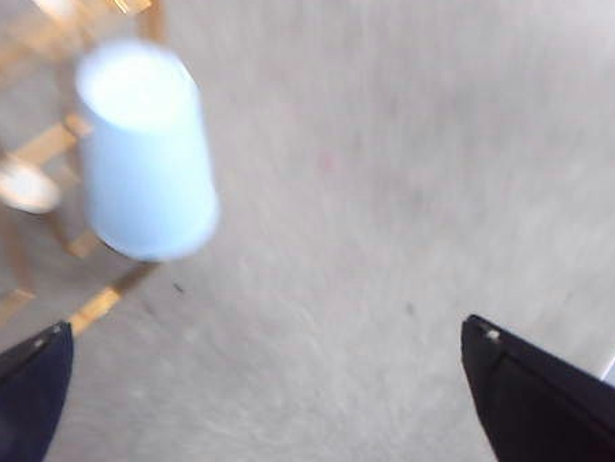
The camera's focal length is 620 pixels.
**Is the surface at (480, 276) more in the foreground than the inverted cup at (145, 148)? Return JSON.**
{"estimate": false}

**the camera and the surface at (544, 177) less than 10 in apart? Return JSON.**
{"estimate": false}

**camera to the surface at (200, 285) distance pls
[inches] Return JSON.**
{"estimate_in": 17.0}

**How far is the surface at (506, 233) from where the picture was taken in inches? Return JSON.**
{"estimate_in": 19.7}

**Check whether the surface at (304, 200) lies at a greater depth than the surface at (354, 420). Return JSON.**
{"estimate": true}

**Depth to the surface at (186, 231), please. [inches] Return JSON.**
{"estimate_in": 15.2}

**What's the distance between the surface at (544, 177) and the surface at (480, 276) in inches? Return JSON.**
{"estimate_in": 4.6}

